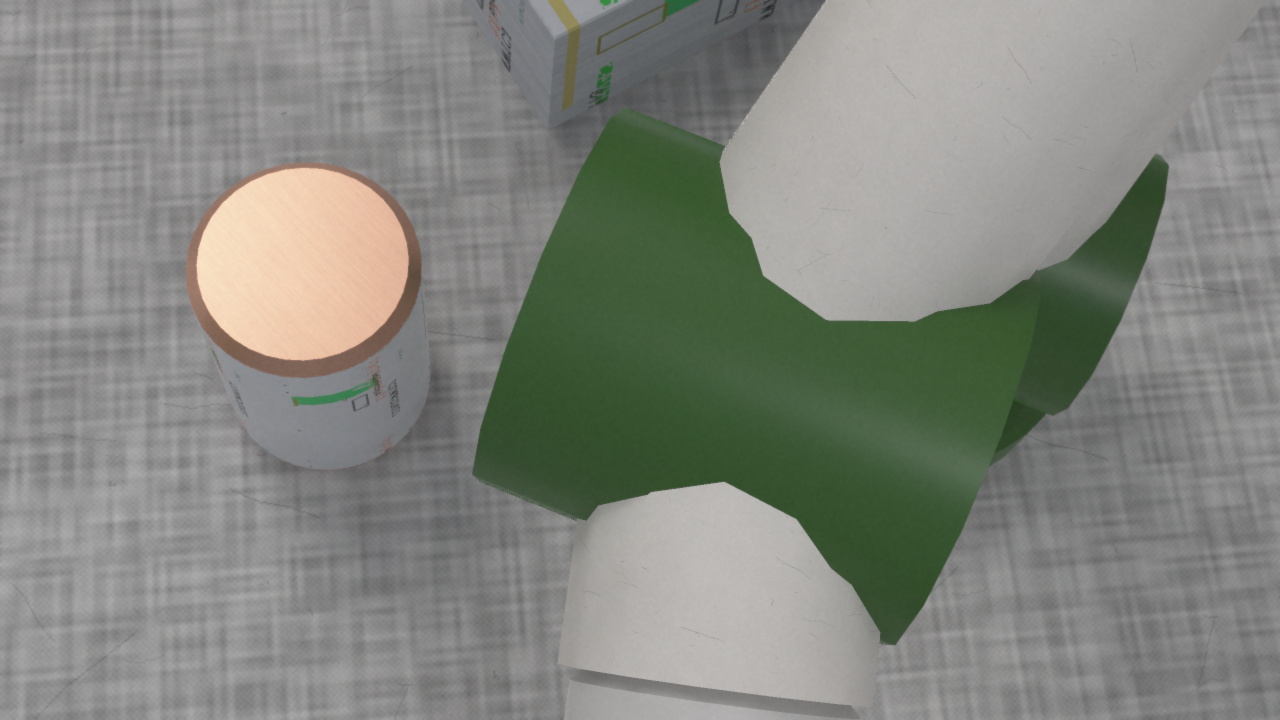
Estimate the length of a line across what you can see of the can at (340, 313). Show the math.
Actual size ≈ 7.0 cm
Opposite edges: (200, 327), (424, 305)
Size in pixels = √((424 - 200)² + (327 - 305)²) = 225 px
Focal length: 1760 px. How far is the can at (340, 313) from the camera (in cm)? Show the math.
Distance = focal length × actual size / size in pixels = 1760 × 7.0 / 225 = 54.8 cm
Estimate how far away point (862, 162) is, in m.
0.351
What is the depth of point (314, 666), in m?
0.620
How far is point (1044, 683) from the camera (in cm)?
64.0
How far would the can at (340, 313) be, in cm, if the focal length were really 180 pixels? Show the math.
Distance = focal length × actual size / size in pixels = 180 × 7.0 / 225 = 5.6 cm
